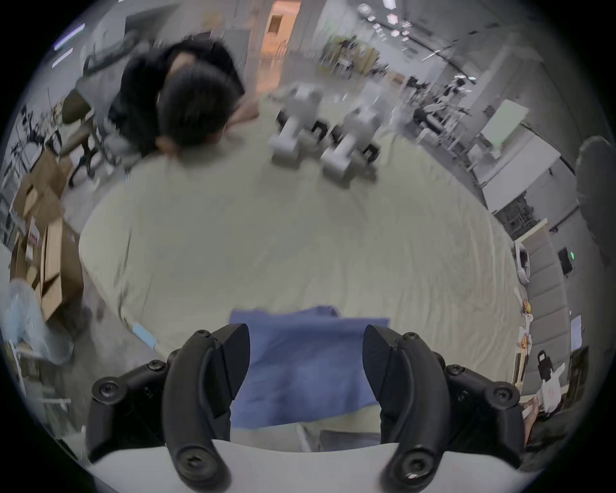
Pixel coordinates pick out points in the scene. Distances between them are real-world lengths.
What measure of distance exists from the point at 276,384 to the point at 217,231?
0.279 metres

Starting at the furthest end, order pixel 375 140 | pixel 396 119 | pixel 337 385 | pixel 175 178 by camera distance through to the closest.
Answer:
1. pixel 396 119
2. pixel 375 140
3. pixel 175 178
4. pixel 337 385

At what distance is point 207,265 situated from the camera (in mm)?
281

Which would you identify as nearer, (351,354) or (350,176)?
(351,354)

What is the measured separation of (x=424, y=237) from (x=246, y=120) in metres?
0.663

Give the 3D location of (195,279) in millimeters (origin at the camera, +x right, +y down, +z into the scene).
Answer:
(-187, 54, 266)

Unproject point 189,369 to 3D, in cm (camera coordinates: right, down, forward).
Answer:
(-4.7, 4.9, 5.2)

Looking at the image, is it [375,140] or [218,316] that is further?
[375,140]

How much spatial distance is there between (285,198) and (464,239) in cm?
64.6

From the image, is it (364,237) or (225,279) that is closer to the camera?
(225,279)

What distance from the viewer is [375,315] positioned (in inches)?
12.23

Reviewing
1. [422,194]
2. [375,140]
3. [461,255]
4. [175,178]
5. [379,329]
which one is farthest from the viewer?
[375,140]

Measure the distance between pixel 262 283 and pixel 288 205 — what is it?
17.2 cm

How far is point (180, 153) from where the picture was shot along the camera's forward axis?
370 millimetres

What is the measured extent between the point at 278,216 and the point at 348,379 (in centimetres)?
32.5

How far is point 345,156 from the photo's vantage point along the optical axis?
0.388 m

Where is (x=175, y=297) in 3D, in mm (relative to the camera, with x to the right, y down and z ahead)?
(-219, 82, 242)

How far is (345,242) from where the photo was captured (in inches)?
14.47

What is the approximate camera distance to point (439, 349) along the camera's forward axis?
0.304 meters

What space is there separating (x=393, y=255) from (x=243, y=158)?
43.7 centimetres

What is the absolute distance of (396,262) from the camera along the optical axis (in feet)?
1.236

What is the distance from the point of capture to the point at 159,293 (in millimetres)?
235

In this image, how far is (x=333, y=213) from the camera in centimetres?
39.4
